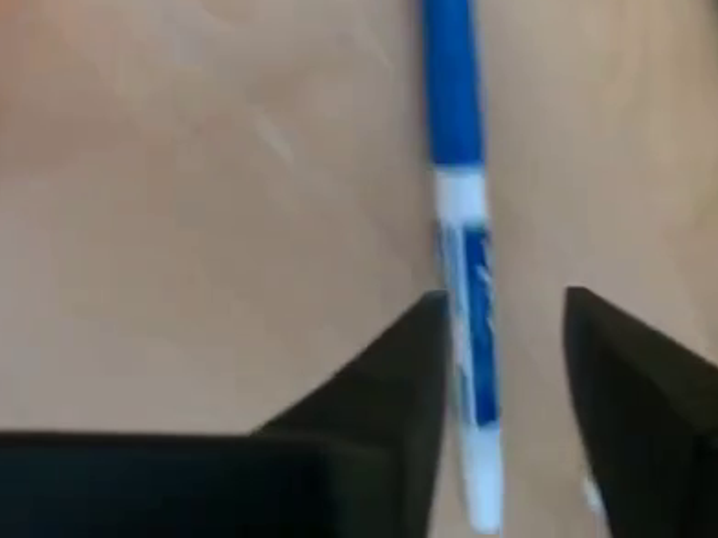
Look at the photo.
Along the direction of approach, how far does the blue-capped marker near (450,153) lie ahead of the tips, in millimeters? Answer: 30 mm.
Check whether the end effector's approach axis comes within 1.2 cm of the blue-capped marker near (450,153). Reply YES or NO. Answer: NO.
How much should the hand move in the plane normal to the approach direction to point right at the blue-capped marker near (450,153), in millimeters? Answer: 9 mm left and 22 mm up.
